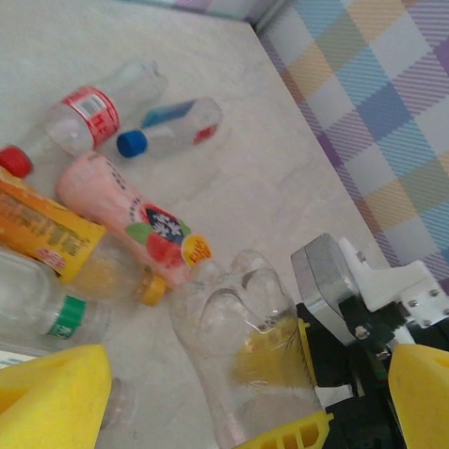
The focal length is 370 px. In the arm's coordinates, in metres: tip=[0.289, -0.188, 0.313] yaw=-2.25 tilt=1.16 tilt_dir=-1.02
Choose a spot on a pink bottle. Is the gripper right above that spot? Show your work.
Pink bottle: pixel (92, 187)
Where the gripper would land: (19, 436)
Offset right in the image: about -0.011 m (as if seen from straight overhead; perspective puts the point's pixel right of the landing spot)
Offset up in the image: about 0.201 m
Image right, in the arm's axes = (cos(yaw), sin(yaw)) = (cos(-2.25), sin(-2.25)) = (-0.628, -0.778)
Image up, in the arm's axes = (-sin(yaw), cos(yaw)) = (0.778, -0.628)
Move = offset right * image right + offset up * image up = -0.011 * (-0.628, -0.778) + 0.201 * (0.778, -0.628) = (0.163, -0.118) m
New position = tip + move = (0.289, -0.188) + (0.163, -0.118) = (0.452, -0.306) m
Distance to move = sqrt(0.163^2 + (-0.118)^2) = 0.201 m
Lined up (within 0.02 m)? 0.201 >= 0.02, so no
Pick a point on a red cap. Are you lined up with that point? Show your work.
Red cap: pixel (10, 157)
Where the gripper would land: (19, 436)
Offset right in the image: about -0.082 m
Offset up in the image: about 0.208 m
Image right, in the arm's axes = (cos(yaw), sin(yaw)) = (cos(-2.25), sin(-2.25)) = (-0.628, -0.778)
Image up, in the arm's axes = (-sin(yaw), cos(yaw)) = (0.778, -0.628)
Move = offset right * image right + offset up * image up = -0.082 * (-0.628, -0.778) + 0.208 * (0.778, -0.628) = (0.213, -0.067) m
New position = tip + move = (0.289, -0.188) + (0.213, -0.067) = (0.502, -0.255) m
Distance to move = sqrt(0.213^2 + (-0.067)^2) = 0.223 m
Lined up (within 0.02 m)? 0.223 >= 0.02, so no
